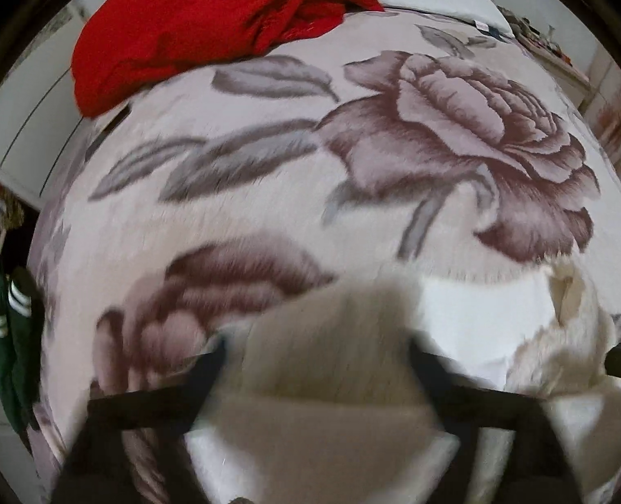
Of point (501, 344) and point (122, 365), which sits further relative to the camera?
point (122, 365)

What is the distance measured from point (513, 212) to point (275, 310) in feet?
0.847

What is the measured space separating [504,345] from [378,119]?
27.1cm

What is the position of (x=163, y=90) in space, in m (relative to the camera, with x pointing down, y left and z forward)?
(-0.329, 0.298, 0.361)

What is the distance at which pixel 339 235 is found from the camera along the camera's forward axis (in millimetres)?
214

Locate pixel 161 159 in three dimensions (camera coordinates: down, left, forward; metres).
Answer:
(-0.128, 0.203, 0.279)

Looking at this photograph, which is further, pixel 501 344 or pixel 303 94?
pixel 303 94

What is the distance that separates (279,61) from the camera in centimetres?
33.6

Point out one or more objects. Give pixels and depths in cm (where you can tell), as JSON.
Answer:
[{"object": "flower-print blanket", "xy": [273, 189], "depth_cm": 23.9}, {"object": "red garment", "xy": [199, 34]}]

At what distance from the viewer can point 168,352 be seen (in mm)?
186

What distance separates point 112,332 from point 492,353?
0.365 metres

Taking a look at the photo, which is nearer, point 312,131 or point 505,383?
point 505,383

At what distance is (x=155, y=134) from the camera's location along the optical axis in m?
0.304

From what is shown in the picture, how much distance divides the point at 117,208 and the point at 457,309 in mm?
405

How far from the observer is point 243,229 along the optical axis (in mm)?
225

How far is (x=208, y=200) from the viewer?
0.243m

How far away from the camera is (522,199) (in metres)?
0.201

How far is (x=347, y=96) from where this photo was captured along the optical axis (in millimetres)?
281
